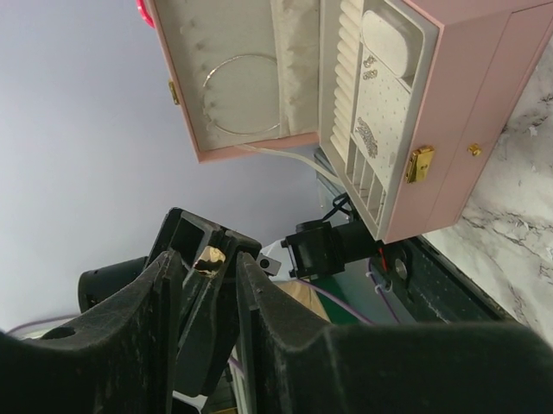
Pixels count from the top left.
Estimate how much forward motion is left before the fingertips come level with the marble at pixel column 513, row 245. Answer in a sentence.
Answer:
Along the tool axis, the marble at pixel column 513, row 245 sits beyond the tool tip by 9.7cm.
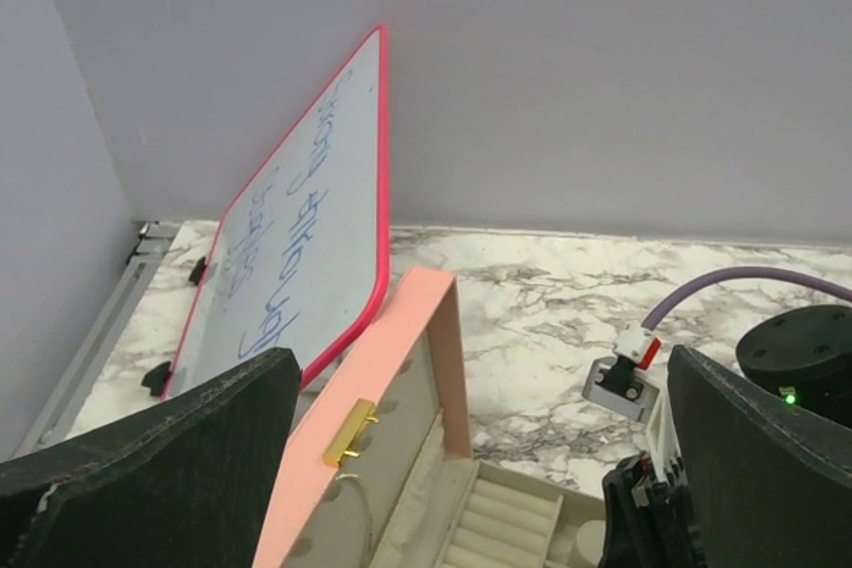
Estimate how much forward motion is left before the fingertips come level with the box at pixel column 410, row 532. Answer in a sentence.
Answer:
Along the tool axis, the box at pixel column 410, row 532 sits beyond the tool tip by 4.4cm.
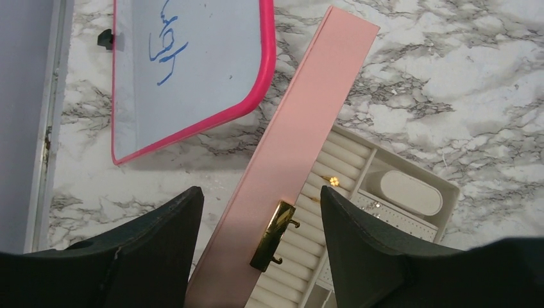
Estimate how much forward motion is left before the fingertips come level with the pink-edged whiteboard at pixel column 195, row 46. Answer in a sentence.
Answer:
Along the tool axis, the pink-edged whiteboard at pixel column 195, row 46 sits beyond the tool tip by 8.6cm.
